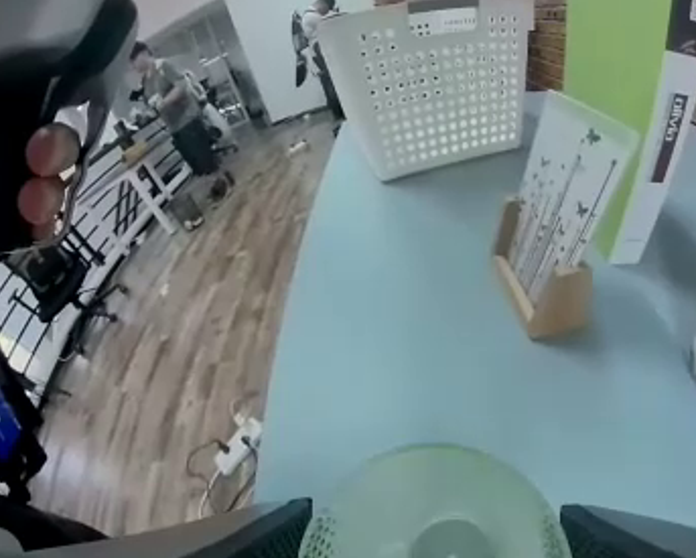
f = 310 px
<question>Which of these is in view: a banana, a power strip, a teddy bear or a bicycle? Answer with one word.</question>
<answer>Strip</answer>
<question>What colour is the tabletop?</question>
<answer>The tabletop is light blue.</answer>
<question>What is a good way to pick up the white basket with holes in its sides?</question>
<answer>Grip it by its rim or the handle opening and lift it straight up.</answer>
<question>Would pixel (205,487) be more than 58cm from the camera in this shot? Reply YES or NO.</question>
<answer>YES</answer>
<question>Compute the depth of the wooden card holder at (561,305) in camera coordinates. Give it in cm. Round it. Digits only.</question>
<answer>16</answer>
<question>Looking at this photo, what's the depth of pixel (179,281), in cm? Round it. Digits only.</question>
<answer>221</answer>
